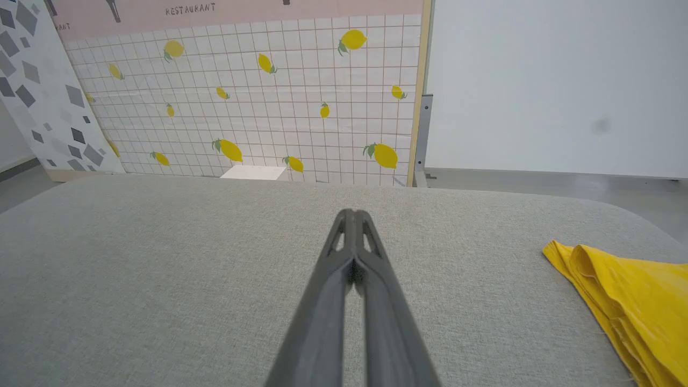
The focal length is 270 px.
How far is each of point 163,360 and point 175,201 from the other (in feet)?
0.88

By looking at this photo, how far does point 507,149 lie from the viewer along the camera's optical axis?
3.321ft

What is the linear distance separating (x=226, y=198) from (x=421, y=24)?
2.230ft

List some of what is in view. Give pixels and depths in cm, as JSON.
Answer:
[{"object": "garment", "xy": [623, 295], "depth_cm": 21.4}]

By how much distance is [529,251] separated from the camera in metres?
0.29

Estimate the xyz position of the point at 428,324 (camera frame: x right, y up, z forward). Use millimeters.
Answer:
(70, -110, 222)

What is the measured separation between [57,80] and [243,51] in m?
0.84

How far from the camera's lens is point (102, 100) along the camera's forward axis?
100.8 cm

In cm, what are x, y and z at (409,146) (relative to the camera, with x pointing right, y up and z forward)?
(21.6, 15.5, 89.1)

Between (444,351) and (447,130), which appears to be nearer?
(444,351)

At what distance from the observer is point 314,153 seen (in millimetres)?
968

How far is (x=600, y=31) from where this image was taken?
2.548ft

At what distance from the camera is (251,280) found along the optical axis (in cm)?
26.7

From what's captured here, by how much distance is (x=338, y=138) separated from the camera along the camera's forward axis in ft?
3.02

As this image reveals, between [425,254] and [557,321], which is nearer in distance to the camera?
[557,321]

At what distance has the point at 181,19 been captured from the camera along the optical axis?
2.635ft

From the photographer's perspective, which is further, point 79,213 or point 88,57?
point 88,57

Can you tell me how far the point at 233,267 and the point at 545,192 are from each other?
3.937 ft
